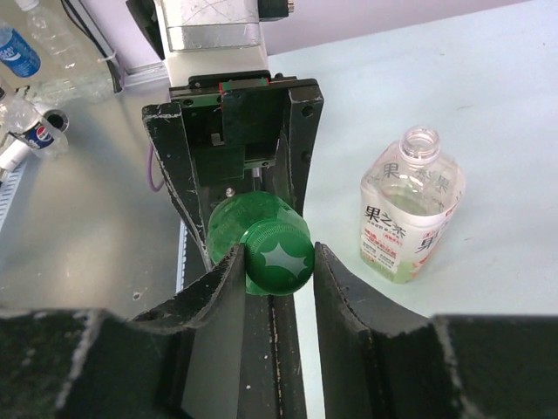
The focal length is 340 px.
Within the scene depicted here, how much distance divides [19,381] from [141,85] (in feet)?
2.697

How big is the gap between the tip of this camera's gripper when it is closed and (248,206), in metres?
0.059

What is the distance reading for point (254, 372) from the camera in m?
0.055

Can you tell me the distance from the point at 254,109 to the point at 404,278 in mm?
284

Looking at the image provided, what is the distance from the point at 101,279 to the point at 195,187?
0.381 m

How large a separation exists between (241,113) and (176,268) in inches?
13.46

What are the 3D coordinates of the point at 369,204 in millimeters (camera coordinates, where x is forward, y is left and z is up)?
(325, -82, 6)

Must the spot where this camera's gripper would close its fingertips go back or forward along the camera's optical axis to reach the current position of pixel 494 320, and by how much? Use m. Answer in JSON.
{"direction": "back", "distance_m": 0.115}

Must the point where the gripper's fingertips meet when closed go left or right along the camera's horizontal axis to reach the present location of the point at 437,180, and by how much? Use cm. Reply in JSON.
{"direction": "right", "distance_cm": 12.7}

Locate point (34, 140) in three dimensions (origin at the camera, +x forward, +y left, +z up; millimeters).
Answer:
(600, 443, 127)

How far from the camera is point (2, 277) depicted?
54.6 centimetres

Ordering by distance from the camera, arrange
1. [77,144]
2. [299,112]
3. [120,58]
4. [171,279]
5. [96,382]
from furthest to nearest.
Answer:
[120,58], [77,144], [171,279], [299,112], [96,382]

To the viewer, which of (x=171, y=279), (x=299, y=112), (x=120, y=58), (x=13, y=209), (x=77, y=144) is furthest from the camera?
(x=120, y=58)

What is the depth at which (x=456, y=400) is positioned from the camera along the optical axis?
0.031 metres

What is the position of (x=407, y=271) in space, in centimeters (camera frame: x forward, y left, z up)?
(37.8, -13.9, -6.6)

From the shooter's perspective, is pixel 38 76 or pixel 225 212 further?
pixel 38 76

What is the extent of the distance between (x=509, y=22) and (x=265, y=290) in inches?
31.07

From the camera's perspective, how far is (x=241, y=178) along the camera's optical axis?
0.875ft

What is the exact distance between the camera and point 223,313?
2.97 inches

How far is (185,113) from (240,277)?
0.131 m

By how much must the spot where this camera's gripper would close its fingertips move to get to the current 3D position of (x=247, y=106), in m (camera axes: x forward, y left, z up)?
(0.060, 0.021, 0.082)

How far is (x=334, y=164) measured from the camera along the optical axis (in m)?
0.539

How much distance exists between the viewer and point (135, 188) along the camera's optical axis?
0.590 m

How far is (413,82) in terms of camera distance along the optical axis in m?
0.599

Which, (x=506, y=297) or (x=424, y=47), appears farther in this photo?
(x=424, y=47)

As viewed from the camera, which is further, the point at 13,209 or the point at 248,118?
the point at 13,209

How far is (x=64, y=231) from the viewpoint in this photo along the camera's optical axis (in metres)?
0.571
